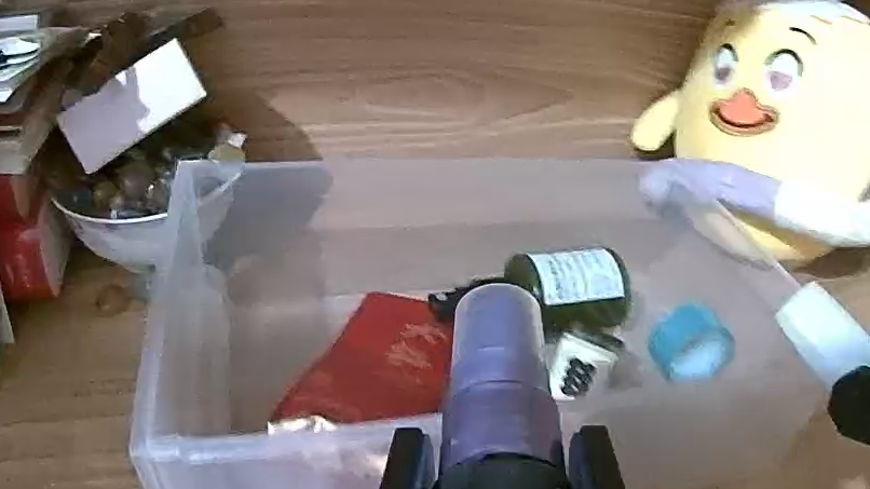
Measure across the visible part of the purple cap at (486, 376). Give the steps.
Actual size ~ 1.9 cm
Edge pixels: (450, 376), (546, 376)
Size in pixels = 546 - 450 = 96 px
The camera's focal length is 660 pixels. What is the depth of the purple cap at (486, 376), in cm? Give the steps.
Depth = focal length * actual size / size in pixels = 660 * 1.9 / 96 = 13.1 cm
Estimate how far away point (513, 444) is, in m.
0.112
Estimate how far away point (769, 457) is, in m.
0.272
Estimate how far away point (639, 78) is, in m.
0.459
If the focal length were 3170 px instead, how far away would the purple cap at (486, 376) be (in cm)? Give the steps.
Depth = focal length * actual size / size in pixels = 3170 * 1.9 / 96 = 62.7 cm
